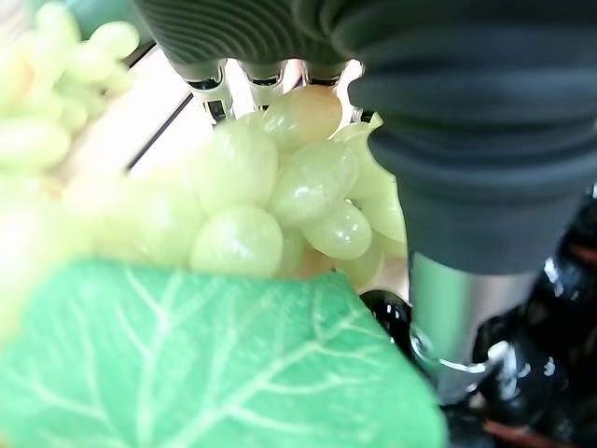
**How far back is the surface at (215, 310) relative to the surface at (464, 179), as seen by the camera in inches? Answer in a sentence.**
From the camera, the surface at (215, 310) is more distant than the surface at (464, 179) by 0.8 inches.

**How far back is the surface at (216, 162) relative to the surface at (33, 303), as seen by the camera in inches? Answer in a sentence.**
From the camera, the surface at (216, 162) is more distant than the surface at (33, 303) by 0.9 inches.

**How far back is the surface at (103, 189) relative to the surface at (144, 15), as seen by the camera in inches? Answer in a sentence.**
From the camera, the surface at (103, 189) is more distant than the surface at (144, 15) by 1.1 inches.

